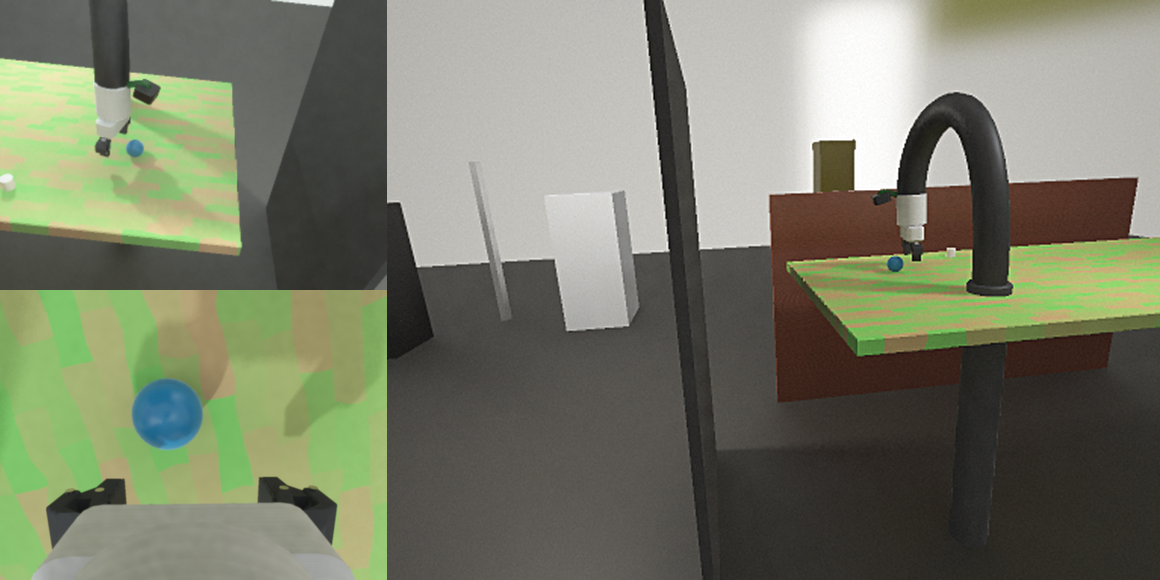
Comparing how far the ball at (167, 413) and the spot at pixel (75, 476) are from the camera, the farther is the spot at pixel (75, 476).
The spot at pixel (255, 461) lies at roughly 191 millimeters from the camera.
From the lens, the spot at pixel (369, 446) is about 188 millimeters away.
